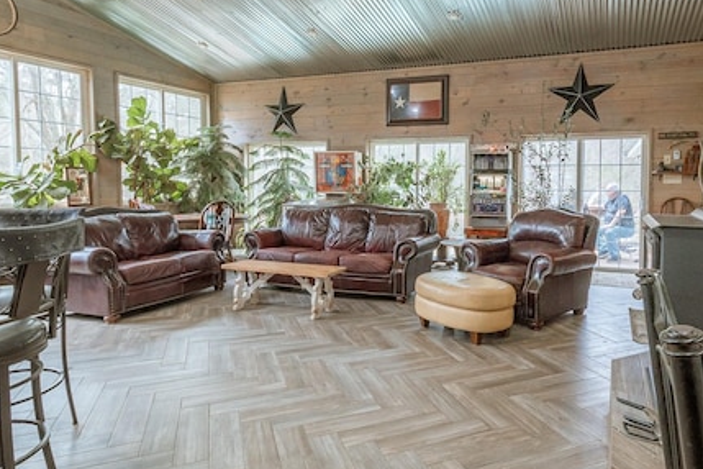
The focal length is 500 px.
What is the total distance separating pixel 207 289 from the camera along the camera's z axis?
586 cm

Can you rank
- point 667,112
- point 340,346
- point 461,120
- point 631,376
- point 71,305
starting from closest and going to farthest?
point 631,376 < point 340,346 < point 71,305 < point 667,112 < point 461,120

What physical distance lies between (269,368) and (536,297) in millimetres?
2153

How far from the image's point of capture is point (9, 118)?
674cm

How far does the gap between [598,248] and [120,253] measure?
583cm

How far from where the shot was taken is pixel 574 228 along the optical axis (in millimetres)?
4589

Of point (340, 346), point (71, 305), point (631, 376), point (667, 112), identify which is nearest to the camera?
point (631, 376)

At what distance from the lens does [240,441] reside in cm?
244

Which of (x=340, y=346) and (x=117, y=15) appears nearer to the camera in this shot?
(x=340, y=346)

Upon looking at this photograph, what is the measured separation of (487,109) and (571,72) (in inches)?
49.0

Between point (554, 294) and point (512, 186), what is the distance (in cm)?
319

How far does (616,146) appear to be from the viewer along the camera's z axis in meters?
6.37

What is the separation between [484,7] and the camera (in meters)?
5.72

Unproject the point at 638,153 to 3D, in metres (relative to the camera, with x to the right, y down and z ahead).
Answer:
(3.83, -1.08, 6.24)

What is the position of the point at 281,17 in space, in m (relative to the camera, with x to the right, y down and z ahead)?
(-0.90, -2.89, 6.80)

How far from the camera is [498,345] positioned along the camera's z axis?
12.0ft

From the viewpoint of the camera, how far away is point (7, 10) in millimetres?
6470

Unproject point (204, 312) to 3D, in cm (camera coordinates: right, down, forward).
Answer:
(-132, 71, 487)

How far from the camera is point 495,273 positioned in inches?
171

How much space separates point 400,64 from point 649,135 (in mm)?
3717

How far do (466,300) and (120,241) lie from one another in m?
3.51

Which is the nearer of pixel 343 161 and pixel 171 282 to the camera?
pixel 171 282

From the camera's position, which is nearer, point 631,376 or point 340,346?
point 631,376
